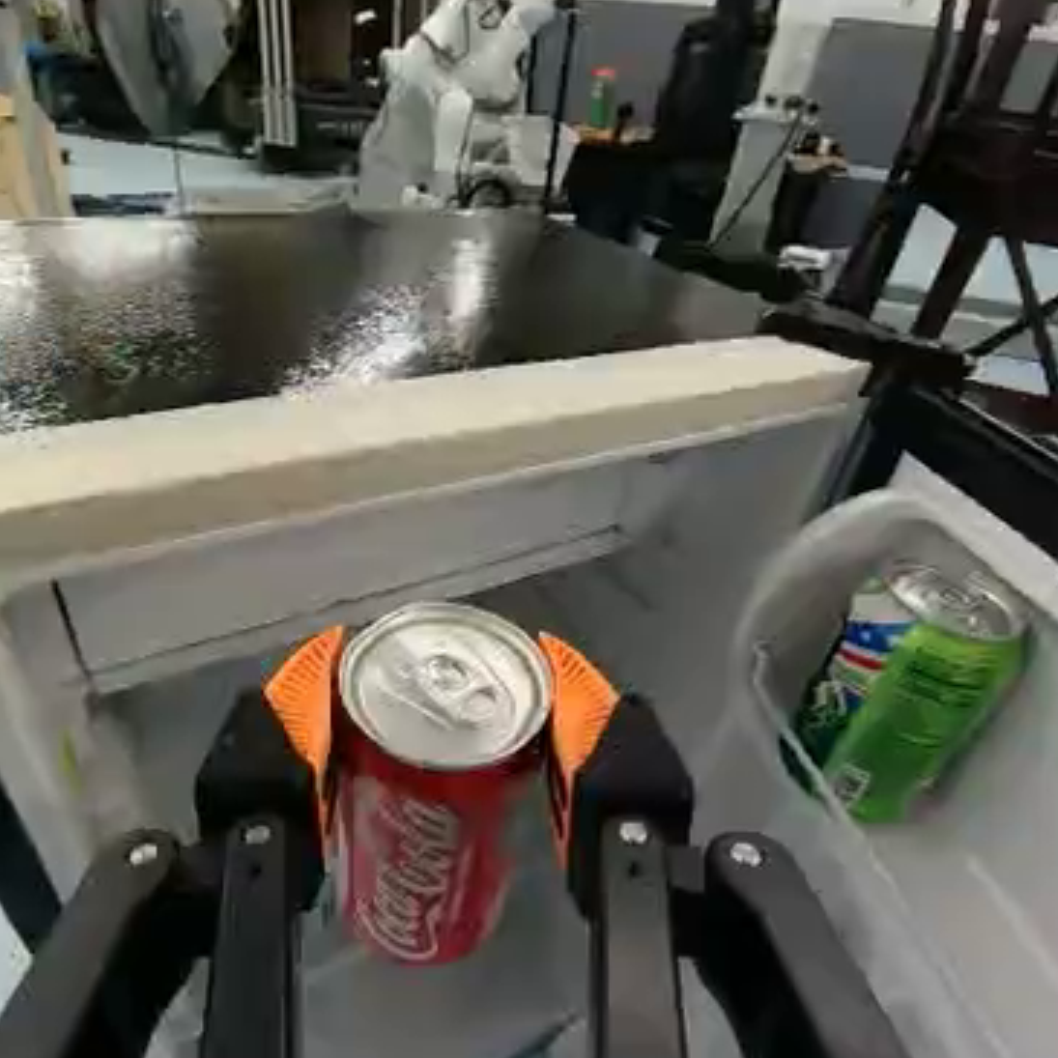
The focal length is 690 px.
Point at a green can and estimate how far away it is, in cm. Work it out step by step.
Location: (923, 668)
Opposite edges: (829, 780), (981, 578)
Span in the image = sqrt((981 - 829)^2 + (780 - 578)^2) = 253 px
Actual span: about 11.0 cm
Distance from the camera = focal length * actual span / span in the image = 690 * 11.0 / 253 = 30.0 cm
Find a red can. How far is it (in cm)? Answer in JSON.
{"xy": [444, 688], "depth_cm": 17.4}
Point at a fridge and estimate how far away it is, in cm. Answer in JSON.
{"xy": [511, 418], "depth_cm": 26.5}
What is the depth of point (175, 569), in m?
0.313
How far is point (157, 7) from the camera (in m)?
6.126
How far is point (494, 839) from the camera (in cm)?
17.5
